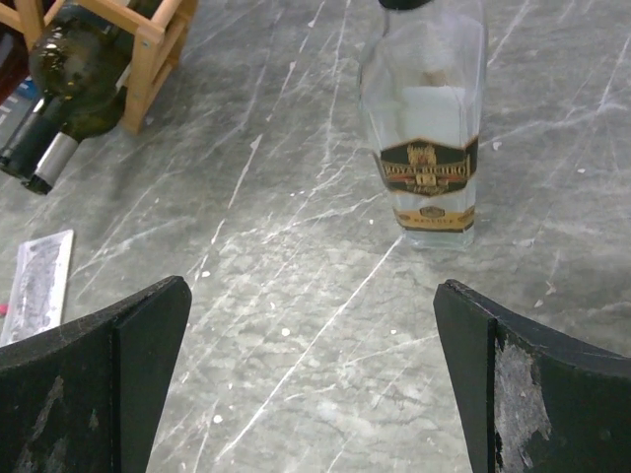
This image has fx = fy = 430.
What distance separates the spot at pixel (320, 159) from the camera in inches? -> About 18.2 inches.
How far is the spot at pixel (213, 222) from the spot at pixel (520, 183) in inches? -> About 12.3 inches.
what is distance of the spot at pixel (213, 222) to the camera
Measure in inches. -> About 18.6 inches.
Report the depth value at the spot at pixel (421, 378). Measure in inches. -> About 13.3 inches.
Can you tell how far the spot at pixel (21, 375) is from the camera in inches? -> About 2.8 inches.
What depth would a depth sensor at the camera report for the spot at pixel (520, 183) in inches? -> About 15.0 inches.
